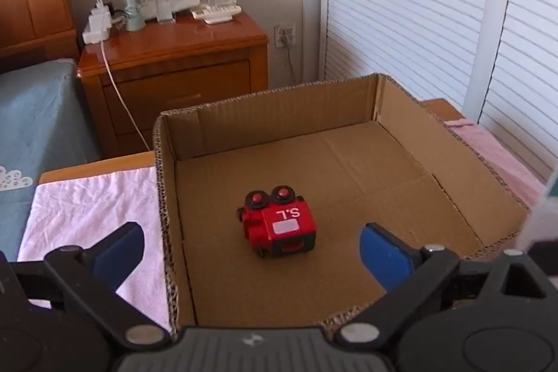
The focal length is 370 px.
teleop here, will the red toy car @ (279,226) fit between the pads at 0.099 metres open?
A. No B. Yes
B
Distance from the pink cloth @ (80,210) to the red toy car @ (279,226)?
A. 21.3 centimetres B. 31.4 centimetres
A
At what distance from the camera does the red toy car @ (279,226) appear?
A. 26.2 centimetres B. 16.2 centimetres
A
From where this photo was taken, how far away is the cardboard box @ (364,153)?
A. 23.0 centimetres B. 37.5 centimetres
B
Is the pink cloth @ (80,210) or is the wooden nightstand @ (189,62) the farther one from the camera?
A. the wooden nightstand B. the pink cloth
A
